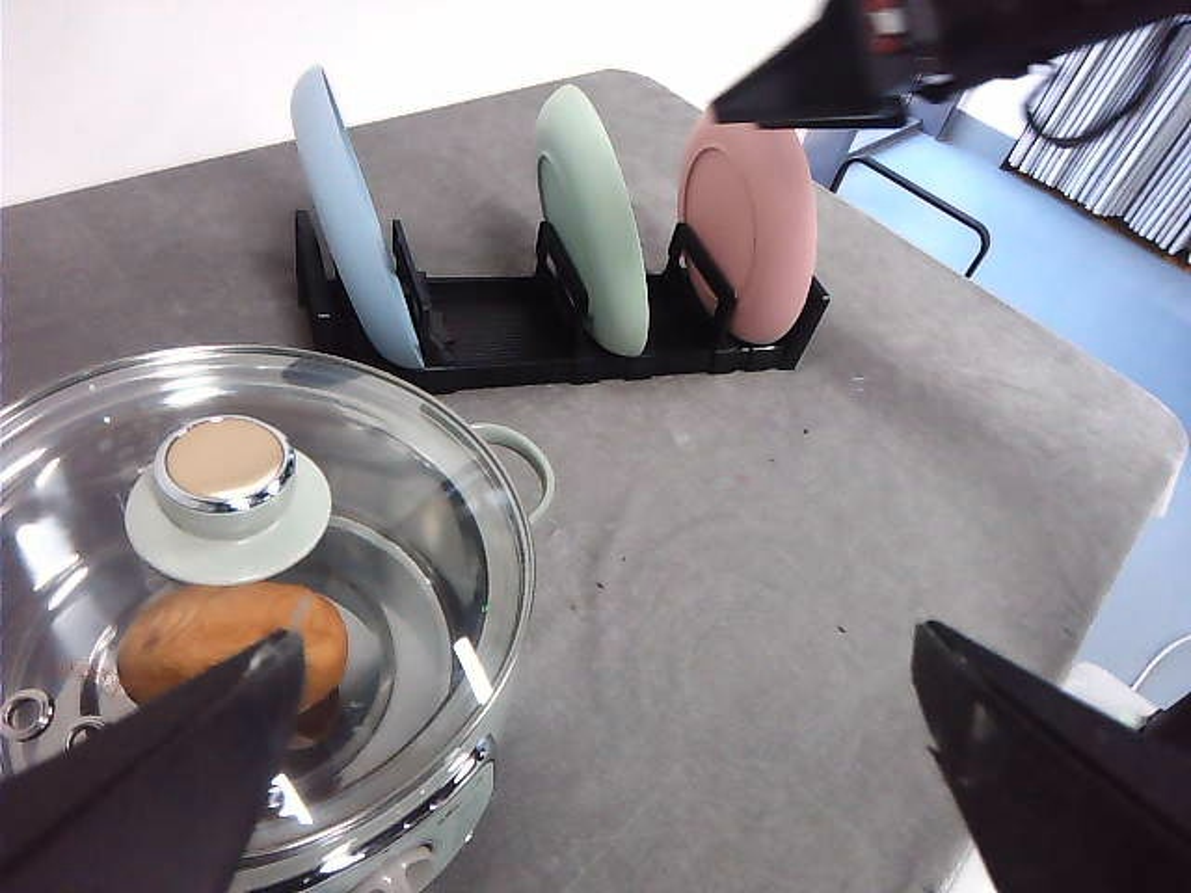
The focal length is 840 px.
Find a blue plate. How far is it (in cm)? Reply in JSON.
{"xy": [337, 185], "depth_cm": 49.0}
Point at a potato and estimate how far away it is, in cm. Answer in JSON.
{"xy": [188, 631], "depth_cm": 35.5}
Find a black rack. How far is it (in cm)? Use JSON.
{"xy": [490, 330], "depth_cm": 69.3}
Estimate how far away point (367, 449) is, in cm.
43.7
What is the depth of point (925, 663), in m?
0.108
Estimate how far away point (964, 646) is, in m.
0.101
